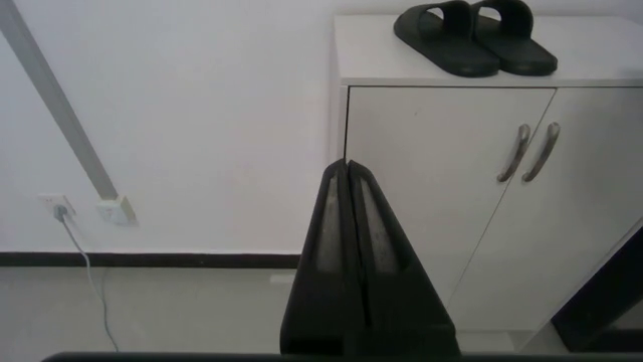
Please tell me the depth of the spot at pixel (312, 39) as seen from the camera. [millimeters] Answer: Around 660 millimeters.
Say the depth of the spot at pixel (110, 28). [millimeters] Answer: Around 642 millimeters.
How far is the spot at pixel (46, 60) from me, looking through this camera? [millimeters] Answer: Around 681 millimeters.
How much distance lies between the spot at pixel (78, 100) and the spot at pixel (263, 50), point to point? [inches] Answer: Around 17.4 inches.
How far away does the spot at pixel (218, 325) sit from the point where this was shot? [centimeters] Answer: Around 100.5 centimeters.
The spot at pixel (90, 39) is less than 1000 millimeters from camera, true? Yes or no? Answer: Yes.
